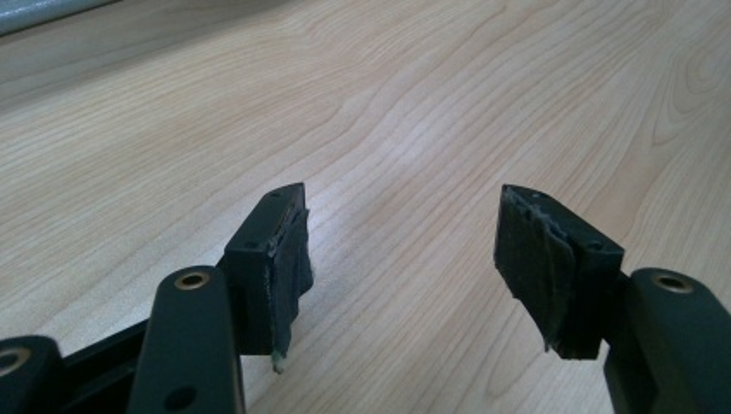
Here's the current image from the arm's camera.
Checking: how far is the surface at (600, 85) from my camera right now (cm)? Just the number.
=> 23.5
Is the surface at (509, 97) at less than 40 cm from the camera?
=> Yep
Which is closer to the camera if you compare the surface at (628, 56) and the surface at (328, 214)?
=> surface at (328, 214)
